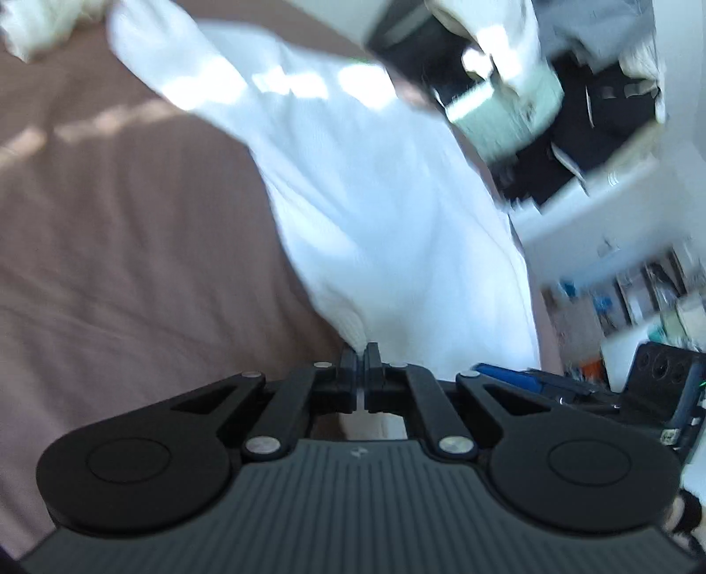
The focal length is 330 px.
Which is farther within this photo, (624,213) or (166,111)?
(624,213)

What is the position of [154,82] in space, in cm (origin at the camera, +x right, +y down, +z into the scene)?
(-16.0, -15.5, 19.2)

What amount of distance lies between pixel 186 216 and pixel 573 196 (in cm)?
368.8

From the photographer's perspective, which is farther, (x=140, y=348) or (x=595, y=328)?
(x=595, y=328)

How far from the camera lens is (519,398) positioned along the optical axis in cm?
7.8

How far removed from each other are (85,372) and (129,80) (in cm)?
22.0

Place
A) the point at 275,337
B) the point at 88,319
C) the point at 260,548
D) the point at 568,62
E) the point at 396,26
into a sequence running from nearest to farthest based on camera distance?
the point at 260,548
the point at 88,319
the point at 275,337
the point at 396,26
the point at 568,62

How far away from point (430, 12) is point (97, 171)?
3.352 ft

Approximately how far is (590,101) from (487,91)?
604mm

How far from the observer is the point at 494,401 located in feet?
0.251

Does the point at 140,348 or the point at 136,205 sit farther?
the point at 136,205

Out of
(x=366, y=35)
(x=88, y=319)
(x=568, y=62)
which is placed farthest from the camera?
(x=568, y=62)

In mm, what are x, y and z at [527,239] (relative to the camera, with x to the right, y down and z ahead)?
(1838, -421, 3225)

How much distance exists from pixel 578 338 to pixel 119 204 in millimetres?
3305

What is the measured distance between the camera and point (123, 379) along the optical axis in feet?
0.394

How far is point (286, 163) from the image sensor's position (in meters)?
0.251

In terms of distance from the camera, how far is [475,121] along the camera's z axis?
1.123m

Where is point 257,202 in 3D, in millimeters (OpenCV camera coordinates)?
(-71, -55, 225)

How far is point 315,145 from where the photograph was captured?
0.284 m

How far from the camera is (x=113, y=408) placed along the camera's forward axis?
111mm

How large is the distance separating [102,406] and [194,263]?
96 millimetres

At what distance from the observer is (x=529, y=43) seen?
2.493ft

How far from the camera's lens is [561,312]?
2.743 m
